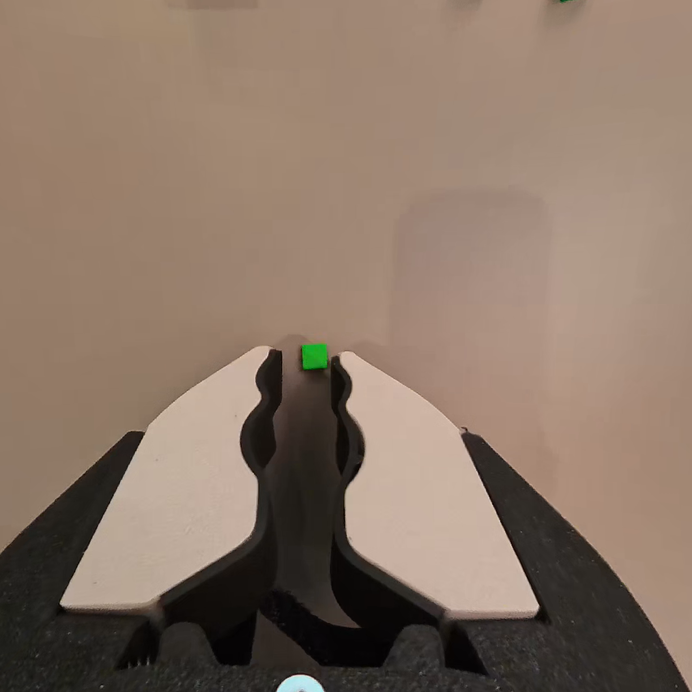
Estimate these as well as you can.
Please determine how far apart point column 650, row 71 and point column 141, row 81 are. Measure in cm. Reply in plain English. Point column 141, row 81 lies at a distance from point column 650, row 71 of about 16.9cm.
Next, the distance between point column 38, row 38 and point column 247, row 500. Measure in cm. Reply in plain English. The distance separating point column 38, row 38 and point column 247, row 500 is roughly 18.0cm.
Guess how far point column 247, row 500 is from the lens. Measure in cm. Reply in plain English. The distance between the camera and point column 247, row 500 comes out to 7.5cm.
the depth at point column 38, row 38, in cm? Reply in plain English. Point column 38, row 38 lies at roughly 15.9cm from the camera.
Distance of point column 332, row 36 relative to point column 598, row 309, in cm? Reply in plain English. As the crow flies, point column 598, row 309 to point column 332, row 36 is 12.6cm.
Depth to point column 485, row 93, please. Measure in cm. Reply in plain English. Looking through the camera, point column 485, row 93 is about 16.6cm away.
Estimate the distance from the camera to point column 598, row 309. Measure in cm. Reply in plain English. The camera sees point column 598, row 309 at a depth of 15.6cm.
